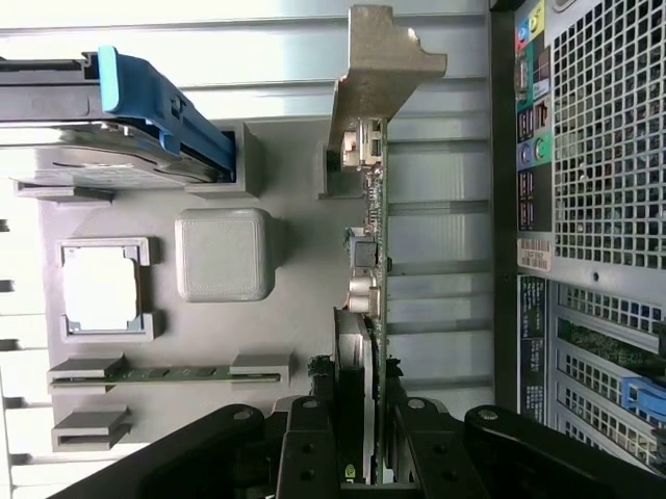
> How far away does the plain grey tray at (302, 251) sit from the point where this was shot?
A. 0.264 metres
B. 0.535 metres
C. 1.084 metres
A. 0.264 metres
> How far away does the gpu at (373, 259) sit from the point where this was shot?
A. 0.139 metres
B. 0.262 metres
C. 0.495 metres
A. 0.139 metres
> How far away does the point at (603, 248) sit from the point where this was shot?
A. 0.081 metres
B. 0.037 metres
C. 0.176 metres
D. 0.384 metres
C. 0.176 metres
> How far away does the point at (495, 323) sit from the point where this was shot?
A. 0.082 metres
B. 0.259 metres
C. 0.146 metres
B. 0.259 metres
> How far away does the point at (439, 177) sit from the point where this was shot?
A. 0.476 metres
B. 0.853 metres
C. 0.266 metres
C. 0.266 metres
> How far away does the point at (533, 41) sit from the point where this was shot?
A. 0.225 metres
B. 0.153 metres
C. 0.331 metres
A. 0.225 metres
